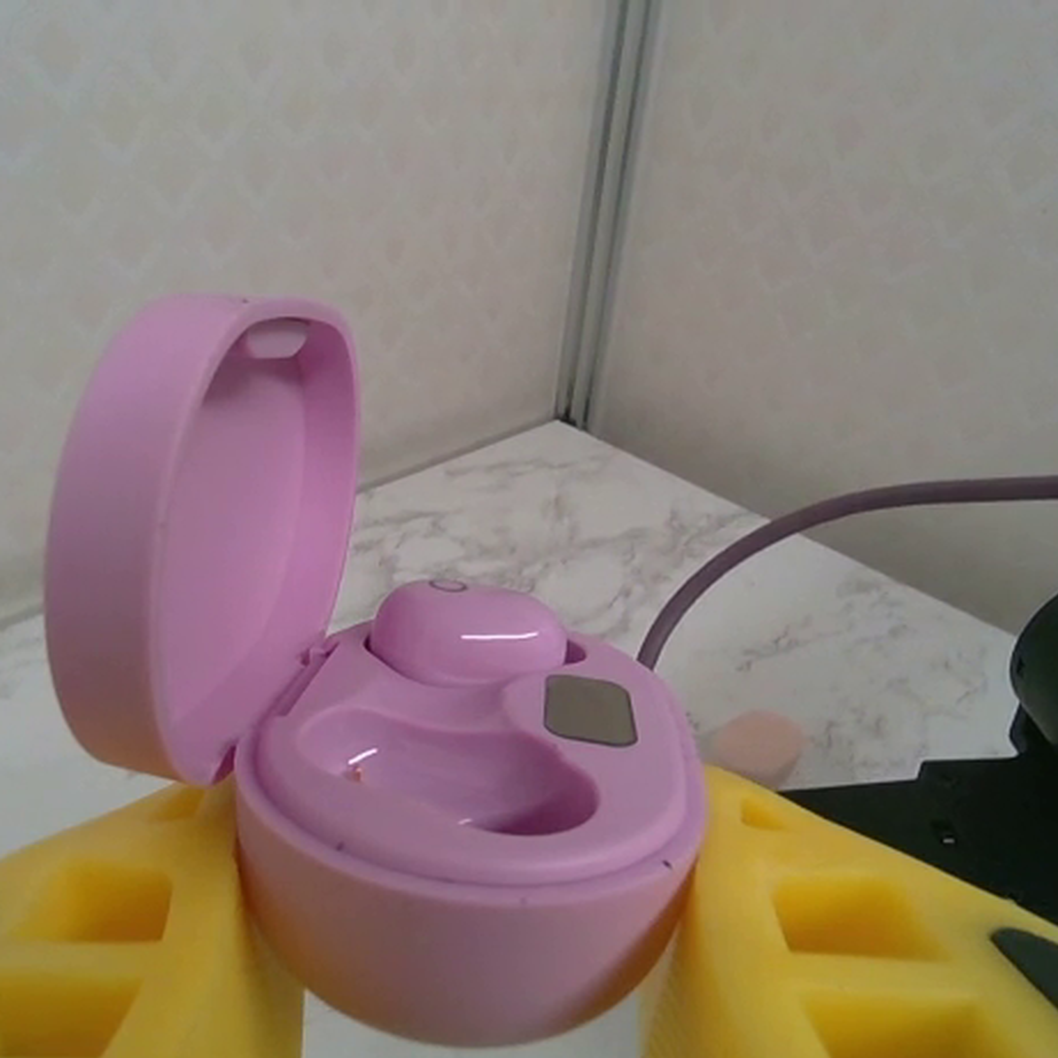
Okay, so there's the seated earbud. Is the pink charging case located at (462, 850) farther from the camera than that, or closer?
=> closer
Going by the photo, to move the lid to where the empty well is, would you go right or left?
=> right
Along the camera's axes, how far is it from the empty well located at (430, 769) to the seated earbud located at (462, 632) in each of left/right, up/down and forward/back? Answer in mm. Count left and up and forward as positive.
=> [-3, 11, 13]
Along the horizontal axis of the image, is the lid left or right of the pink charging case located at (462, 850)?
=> left
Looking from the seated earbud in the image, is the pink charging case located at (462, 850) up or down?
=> down
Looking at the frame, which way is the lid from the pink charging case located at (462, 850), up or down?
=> up
